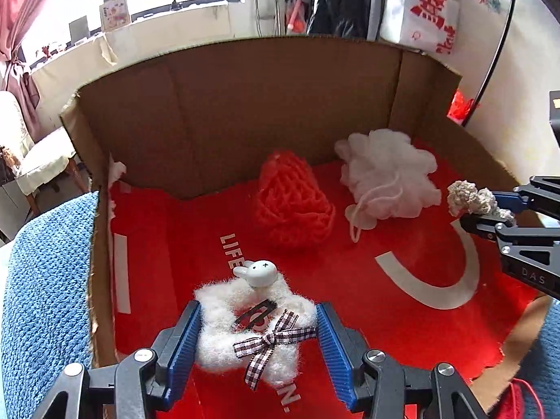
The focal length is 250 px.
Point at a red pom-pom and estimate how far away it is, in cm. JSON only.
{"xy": [297, 214], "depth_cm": 16.2}
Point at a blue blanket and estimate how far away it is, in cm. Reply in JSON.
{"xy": [61, 336], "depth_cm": 14.8}
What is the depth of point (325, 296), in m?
0.170
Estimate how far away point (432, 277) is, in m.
0.173
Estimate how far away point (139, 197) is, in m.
0.190
